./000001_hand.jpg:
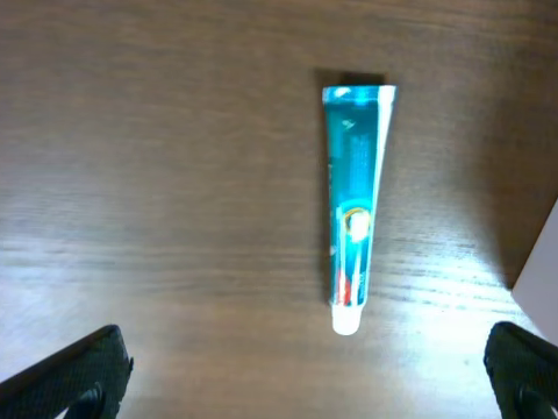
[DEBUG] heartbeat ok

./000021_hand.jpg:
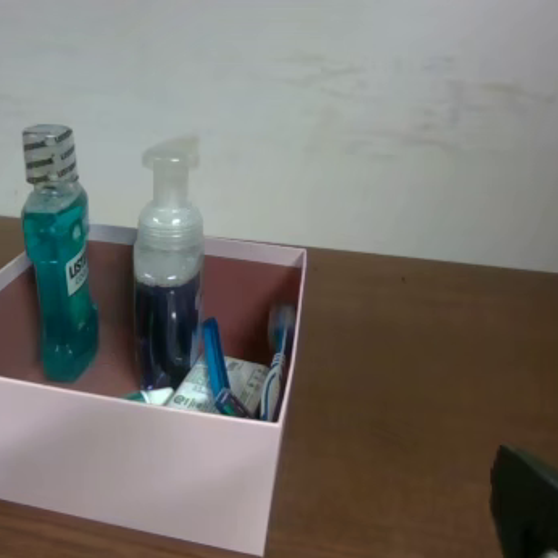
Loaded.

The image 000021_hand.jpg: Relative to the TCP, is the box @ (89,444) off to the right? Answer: no
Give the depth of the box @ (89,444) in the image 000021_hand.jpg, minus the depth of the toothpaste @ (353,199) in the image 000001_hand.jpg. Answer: 53 millimetres
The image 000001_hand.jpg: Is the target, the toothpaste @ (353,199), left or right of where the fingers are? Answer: right
